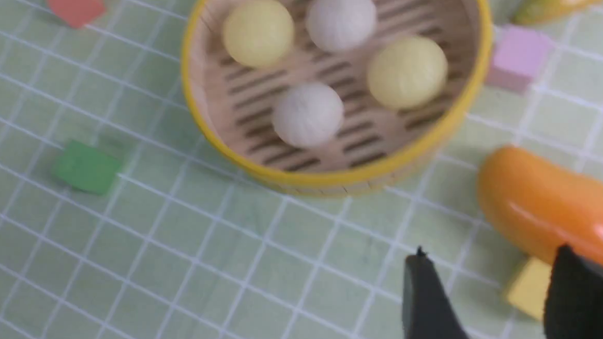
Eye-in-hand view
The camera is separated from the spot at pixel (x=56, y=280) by 0.423 m.
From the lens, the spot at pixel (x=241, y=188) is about 0.400 m away.
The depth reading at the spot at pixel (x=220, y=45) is 0.399 m.
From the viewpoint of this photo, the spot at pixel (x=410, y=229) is 0.360 m away.
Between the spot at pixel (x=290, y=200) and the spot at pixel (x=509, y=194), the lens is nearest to the spot at pixel (x=509, y=194).
